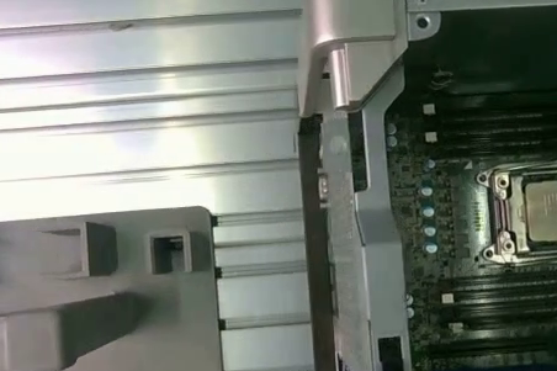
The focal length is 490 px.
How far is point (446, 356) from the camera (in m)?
0.353
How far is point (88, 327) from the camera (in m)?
0.268
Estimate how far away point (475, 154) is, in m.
0.361
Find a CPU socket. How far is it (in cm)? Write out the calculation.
Position in the image: (548, 218)
Endpoints: (542, 163), (551, 261)
Span in the image = sqrt((551 - 542)^2 + (261 - 163)^2) = 98 px
Physical span: about 7.3 cm
Depth = focal length * physical span / span in the image = 490 * 7.3 / 98 = 36.5 cm
